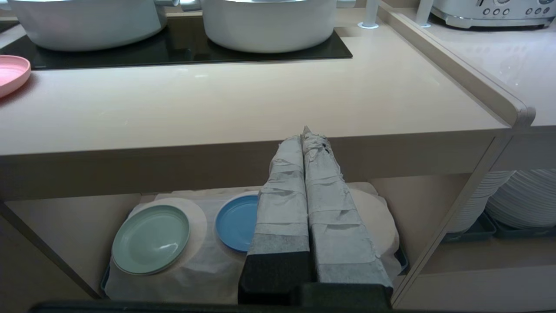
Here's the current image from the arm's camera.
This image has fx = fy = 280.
Prompt: depth of the blue plate seen at (238, 221)
Response: 77.6 centimeters.

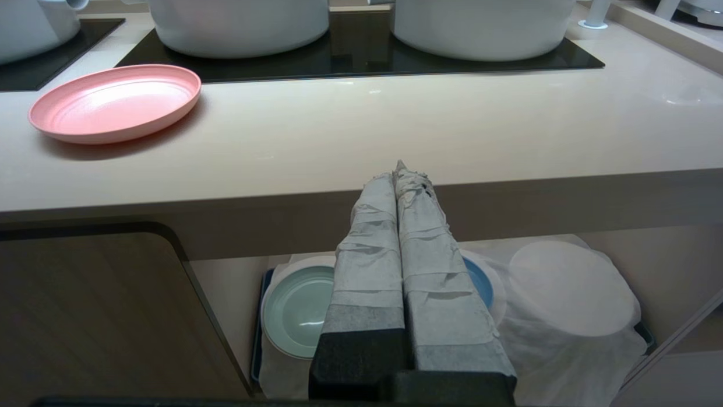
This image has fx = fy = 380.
Prompt: depth of the pink plate seen at (115, 102)
Response: 50.6 centimeters.

